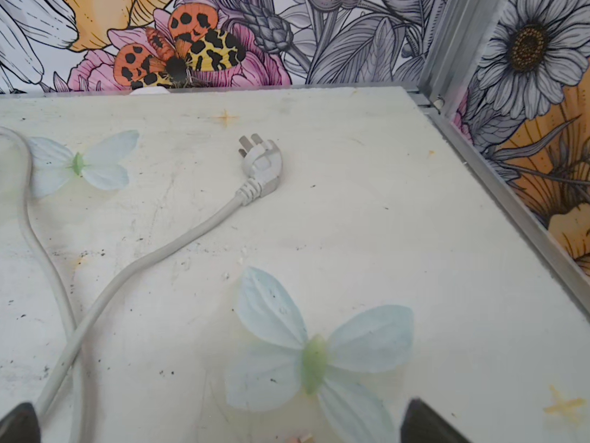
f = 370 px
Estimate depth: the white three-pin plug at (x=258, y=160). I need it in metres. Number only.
0.281
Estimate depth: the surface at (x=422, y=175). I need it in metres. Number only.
0.333
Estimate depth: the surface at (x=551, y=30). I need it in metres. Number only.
0.367
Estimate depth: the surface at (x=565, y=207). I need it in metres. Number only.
0.365
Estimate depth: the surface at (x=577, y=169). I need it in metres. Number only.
0.353
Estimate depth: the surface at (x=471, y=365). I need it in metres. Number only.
0.224
